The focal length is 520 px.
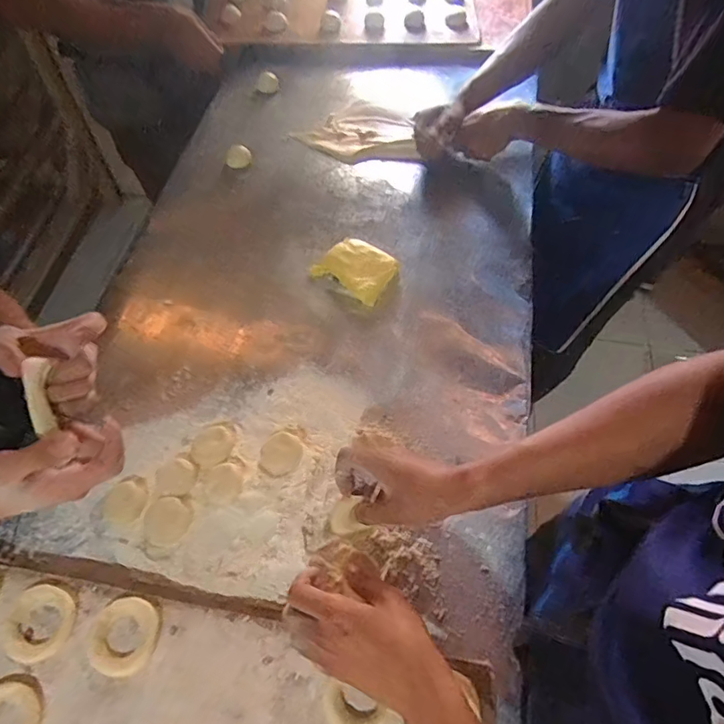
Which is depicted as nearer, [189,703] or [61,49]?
[189,703]

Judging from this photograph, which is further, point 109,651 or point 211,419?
point 211,419

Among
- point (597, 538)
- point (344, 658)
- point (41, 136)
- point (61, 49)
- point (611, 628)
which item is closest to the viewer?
point (611, 628)

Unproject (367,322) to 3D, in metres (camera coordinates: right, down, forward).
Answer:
(0.008, -0.059, 0.766)

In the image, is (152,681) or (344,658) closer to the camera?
(344,658)

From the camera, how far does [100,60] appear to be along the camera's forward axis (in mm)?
1034

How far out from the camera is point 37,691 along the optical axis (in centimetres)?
50.7

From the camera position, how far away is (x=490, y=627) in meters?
0.554

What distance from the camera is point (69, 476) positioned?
0.438 meters

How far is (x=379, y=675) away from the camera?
43.1 cm

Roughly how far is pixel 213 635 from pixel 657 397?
0.490 meters

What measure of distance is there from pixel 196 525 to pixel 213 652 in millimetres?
137

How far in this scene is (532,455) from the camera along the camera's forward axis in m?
0.490

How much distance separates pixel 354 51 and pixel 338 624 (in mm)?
1171

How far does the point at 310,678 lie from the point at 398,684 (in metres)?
0.131

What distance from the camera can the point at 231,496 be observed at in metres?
0.611

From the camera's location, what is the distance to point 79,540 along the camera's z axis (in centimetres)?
60.6

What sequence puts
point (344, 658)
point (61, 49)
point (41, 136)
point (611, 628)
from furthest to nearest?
point (41, 136) > point (61, 49) > point (344, 658) > point (611, 628)

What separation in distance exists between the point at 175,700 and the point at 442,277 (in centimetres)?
62.6

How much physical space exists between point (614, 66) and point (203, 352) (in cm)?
76.3

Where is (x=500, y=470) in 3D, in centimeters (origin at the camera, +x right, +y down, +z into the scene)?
(13.3, 10.4, 49.7)

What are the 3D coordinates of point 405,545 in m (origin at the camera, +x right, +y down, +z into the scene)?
(0.051, 0.214, 0.604)

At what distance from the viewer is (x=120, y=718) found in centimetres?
49.6
